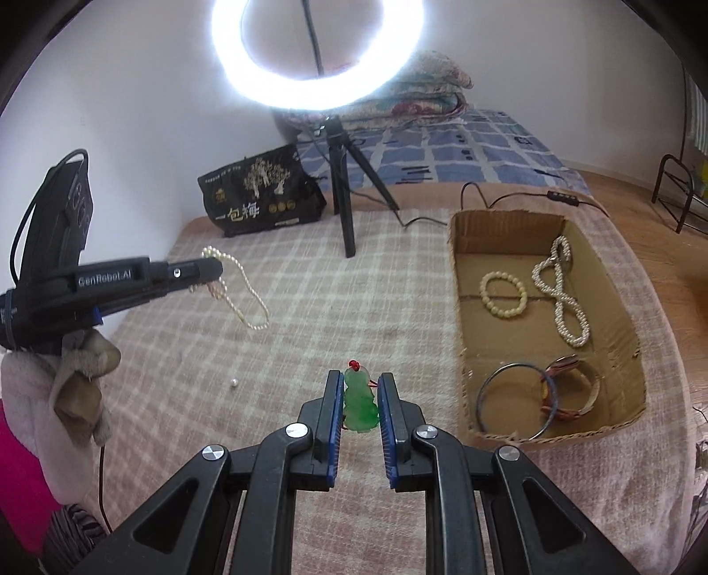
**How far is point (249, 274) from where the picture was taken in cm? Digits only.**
40.9

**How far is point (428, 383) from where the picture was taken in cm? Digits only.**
23.6

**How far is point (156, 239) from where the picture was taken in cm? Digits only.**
51.7

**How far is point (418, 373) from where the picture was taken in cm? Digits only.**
24.5

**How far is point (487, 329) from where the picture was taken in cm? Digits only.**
25.3

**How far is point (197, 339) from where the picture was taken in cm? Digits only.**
34.1

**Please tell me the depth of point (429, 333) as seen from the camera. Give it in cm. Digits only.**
27.2

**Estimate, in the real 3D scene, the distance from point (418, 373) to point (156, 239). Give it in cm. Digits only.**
64.8

